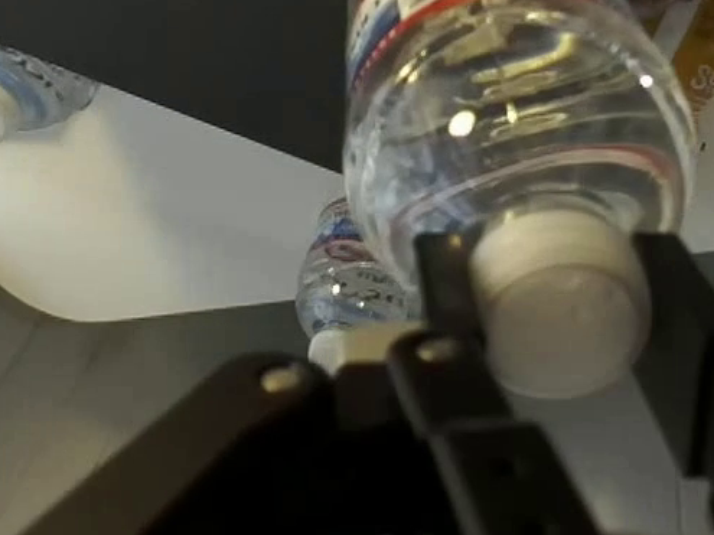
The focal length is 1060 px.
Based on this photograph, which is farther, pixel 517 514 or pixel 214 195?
pixel 214 195

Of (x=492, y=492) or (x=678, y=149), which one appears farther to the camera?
(x=678, y=149)

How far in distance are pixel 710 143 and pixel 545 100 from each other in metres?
0.47

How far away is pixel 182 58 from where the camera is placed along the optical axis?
42.8 centimetres

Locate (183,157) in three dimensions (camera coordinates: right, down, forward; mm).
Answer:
(-118, -75, 719)

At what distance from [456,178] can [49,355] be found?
83.0cm

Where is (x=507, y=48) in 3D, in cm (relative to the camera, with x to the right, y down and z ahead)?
(2.8, -4.0, 19.2)

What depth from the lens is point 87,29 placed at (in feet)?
1.40

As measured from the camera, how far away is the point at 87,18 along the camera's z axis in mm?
424

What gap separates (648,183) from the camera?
0.19 meters

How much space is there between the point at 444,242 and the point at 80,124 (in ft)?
1.98

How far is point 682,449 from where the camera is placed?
0.477 feet

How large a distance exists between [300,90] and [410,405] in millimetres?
322

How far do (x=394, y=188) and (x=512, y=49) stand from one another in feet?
0.11

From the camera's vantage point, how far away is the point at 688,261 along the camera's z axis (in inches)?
6.05

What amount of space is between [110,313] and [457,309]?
740mm

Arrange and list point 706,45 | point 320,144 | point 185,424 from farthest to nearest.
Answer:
point 706,45
point 320,144
point 185,424

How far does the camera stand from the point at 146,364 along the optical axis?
3.135 ft

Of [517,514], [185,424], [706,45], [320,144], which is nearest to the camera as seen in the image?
[517,514]

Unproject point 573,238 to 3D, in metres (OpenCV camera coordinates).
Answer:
(0.033, -0.004, 0.160)

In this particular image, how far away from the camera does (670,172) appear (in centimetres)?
19.0

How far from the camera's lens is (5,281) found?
851mm

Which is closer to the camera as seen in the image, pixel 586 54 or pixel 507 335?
pixel 507 335
